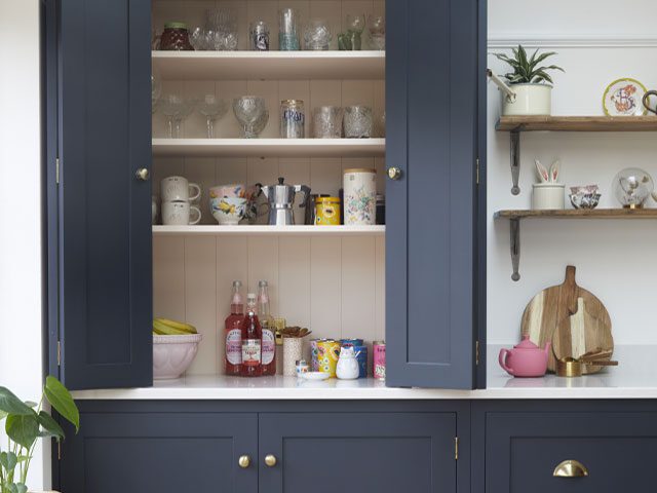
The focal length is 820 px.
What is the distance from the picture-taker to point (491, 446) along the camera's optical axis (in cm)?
251

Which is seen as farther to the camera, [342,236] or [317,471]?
[342,236]

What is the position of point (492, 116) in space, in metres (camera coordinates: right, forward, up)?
(0.60, 2.98, 0.47)

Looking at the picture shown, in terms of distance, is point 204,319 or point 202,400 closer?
point 202,400

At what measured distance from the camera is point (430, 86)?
2.49 metres

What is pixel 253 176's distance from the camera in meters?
2.99

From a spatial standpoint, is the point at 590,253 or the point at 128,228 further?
the point at 590,253

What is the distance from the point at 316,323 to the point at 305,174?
1.79 feet

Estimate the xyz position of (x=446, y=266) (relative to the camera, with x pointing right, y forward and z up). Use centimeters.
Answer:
(36, 248, -6)

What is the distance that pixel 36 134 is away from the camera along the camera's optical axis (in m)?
2.43

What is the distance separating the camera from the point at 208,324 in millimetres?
2977

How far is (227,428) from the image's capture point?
2.52 metres

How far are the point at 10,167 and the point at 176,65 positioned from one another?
2.18ft

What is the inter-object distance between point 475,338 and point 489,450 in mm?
349

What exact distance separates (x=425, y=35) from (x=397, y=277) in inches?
29.2

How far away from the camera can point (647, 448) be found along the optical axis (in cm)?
252

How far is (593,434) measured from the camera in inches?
98.8

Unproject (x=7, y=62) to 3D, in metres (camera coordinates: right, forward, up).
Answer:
(-0.95, 2.43, 0.55)

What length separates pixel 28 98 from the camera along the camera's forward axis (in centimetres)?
243

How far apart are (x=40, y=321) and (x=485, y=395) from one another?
1352 mm

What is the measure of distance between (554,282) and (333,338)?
2.73ft
